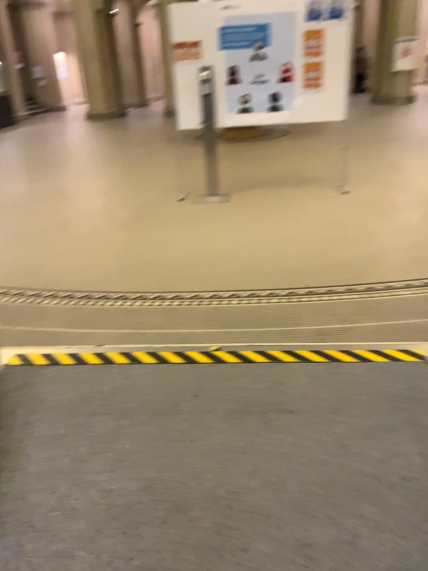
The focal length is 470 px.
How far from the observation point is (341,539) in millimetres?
1428

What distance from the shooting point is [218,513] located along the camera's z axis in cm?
155

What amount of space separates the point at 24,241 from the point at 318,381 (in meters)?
3.14

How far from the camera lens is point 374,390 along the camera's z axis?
2.07 metres

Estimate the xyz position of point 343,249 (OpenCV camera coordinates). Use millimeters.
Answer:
(1004, -227, 3639)

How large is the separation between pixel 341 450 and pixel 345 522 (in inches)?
12.2

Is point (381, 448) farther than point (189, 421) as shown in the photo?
No

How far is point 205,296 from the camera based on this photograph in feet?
9.98

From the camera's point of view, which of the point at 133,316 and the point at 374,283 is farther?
the point at 374,283

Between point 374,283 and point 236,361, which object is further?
point 374,283

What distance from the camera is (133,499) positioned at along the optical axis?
1.62 m

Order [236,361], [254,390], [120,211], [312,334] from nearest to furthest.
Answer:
[254,390], [236,361], [312,334], [120,211]

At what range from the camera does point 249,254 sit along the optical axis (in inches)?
144

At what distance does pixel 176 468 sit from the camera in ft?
5.69

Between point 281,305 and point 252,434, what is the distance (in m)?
1.13

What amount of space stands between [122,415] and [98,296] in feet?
4.09

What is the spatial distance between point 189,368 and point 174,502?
0.79m

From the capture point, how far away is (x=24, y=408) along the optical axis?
210 cm

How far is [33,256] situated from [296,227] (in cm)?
227

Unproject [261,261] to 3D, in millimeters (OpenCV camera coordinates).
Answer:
(357, -137, 3527)

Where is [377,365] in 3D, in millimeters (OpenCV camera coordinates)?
(776, 410, 2238)

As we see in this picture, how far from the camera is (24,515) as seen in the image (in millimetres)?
1586

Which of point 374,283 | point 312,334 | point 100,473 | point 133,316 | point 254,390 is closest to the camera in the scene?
point 100,473
